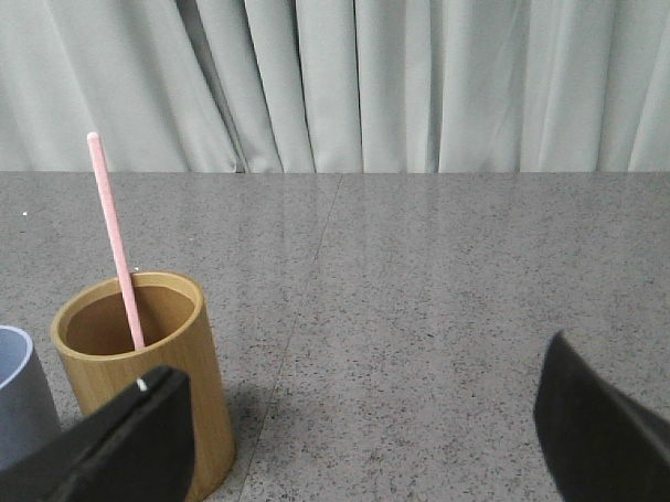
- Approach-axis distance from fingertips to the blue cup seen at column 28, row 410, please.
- 16.7 centimetres
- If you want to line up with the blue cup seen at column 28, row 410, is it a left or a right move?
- Left
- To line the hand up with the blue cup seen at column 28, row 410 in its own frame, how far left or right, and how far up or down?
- 19.2 centimetres to the left and 12.8 centimetres down
